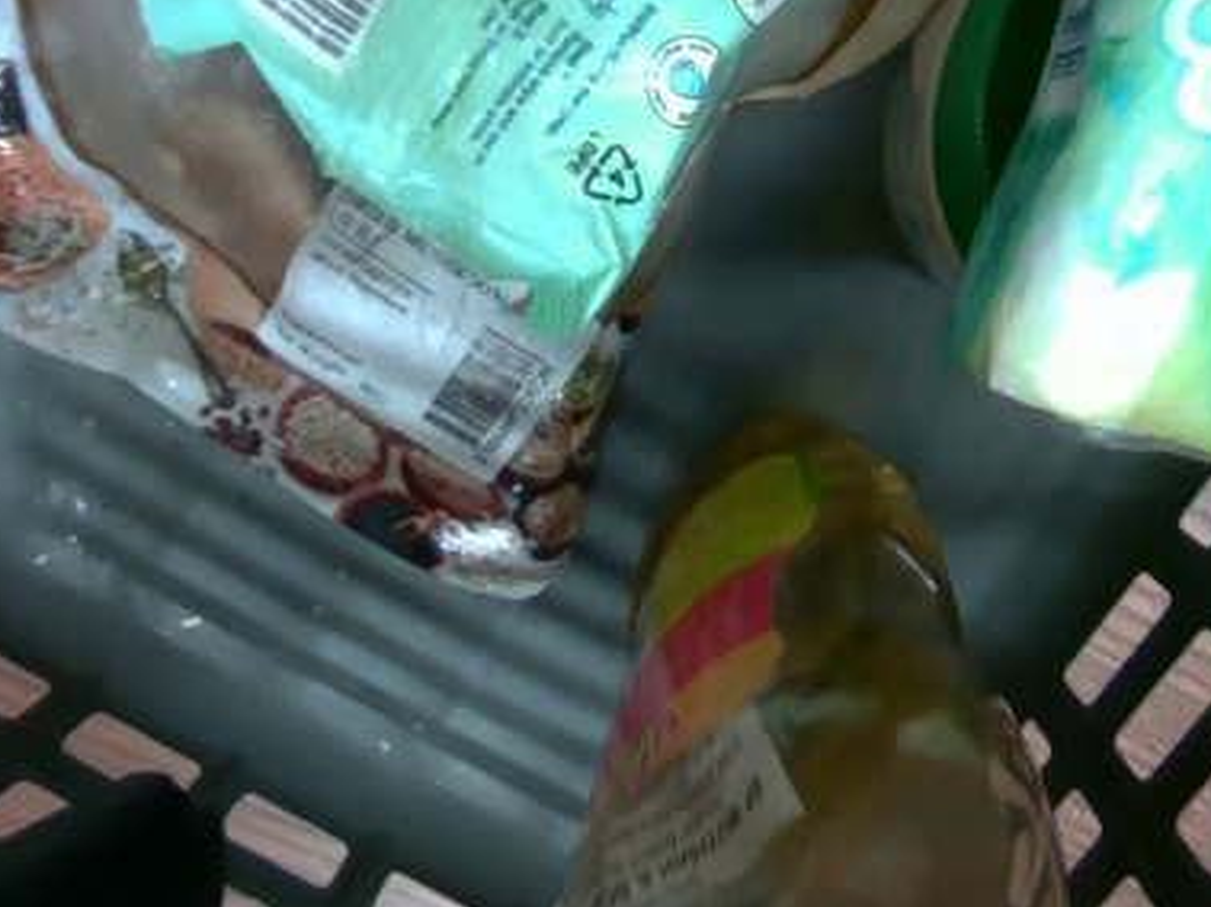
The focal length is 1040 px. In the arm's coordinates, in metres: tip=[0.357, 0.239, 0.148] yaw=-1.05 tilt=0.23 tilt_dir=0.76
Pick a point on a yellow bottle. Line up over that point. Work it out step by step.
Yellow bottle: pixel (815, 882)
Where the gripper would land: (685, 836)
Error right in the picture: about 0.011 m
Error up in the picture: about 0.001 m
Picture right, in the arm's axes = (cos(yaw), sin(yaw)) = (cos(-1.05), sin(-1.05)) = (0.498, -0.867)
Picture up, in the arm's axes = (-sin(yaw), cos(yaw)) = (0.867, 0.498)
Move = error right * picture right + error up * picture up = 0.011 * (0.498, -0.867) + 0.001 * (0.867, 0.498) = (0.006, -0.009) m
New position = tip + move = (0.357, 0.239) + (0.006, -0.009) = (0.363, 0.230) m
Length of the move = sqrt(0.006^2 + (-0.009)^2) = 0.011 m
Lined up already (within 0.02 m)? 0.011 < 0.02, so yes
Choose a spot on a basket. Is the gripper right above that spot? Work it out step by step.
Basket: pixel (11, 607)
Where the gripper would land: (685, 836)
Error right in the picture: about -0.157 m
Error up in the picture: about -0.030 m (measured parallel to the ground, though from here the point appears above the landing spot)
Picture right, in the arm's axes = (cos(yaw), sin(yaw)) = (cos(-1.05), sin(-1.05)) = (0.498, -0.867)
Picture up, in the arm's axes = (-sin(yaw), cos(yaw)) = (0.867, 0.498)
Move = error right * picture right + error up * picture up = -0.157 * (0.498, -0.867) + (-0.030) * (0.867, 0.498) = (-0.104, 0.121) m
New position = tip + move = (0.357, 0.239) + (-0.104, 0.121) = (0.253, 0.360) m
Length of the move = sqrt((-0.104)^2 + 0.121^2) = 0.160 m
Lined up (within 0.02 m)? 0.160 >= 0.02, so no
